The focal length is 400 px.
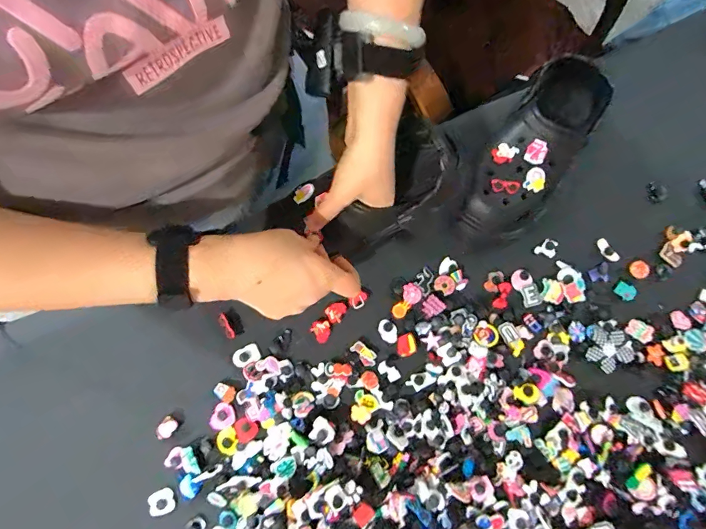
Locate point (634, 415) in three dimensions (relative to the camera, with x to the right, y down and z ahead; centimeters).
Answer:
(33.0, 17.7, 46.9)

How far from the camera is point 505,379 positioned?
1.573 ft

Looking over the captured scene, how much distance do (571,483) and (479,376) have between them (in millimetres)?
150

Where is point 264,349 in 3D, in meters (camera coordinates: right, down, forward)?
(-0.107, 0.102, 0.482)

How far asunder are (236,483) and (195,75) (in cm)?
40.8

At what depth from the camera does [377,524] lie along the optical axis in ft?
1.45

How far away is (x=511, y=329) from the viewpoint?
0.48 m

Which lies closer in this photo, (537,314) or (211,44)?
(211,44)

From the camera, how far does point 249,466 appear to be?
0.45 m

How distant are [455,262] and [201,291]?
1.038 feet

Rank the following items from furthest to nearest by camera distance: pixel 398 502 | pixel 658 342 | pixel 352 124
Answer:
pixel 658 342
pixel 398 502
pixel 352 124

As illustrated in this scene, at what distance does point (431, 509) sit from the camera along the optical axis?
0.43m

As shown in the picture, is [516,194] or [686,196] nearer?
[516,194]

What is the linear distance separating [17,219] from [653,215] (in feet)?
2.20

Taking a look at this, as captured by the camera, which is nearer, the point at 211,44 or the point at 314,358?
the point at 211,44

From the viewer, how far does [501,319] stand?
1.610 ft

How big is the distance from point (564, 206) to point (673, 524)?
388 mm

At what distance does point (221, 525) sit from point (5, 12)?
1.584 feet

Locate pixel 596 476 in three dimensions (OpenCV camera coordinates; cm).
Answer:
(28.1, 24.4, 46.0)

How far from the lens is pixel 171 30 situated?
22.6 cm

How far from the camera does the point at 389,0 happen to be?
0.29 metres

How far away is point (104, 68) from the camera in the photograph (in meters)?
0.21

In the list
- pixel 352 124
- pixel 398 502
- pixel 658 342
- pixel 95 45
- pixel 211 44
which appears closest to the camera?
pixel 95 45
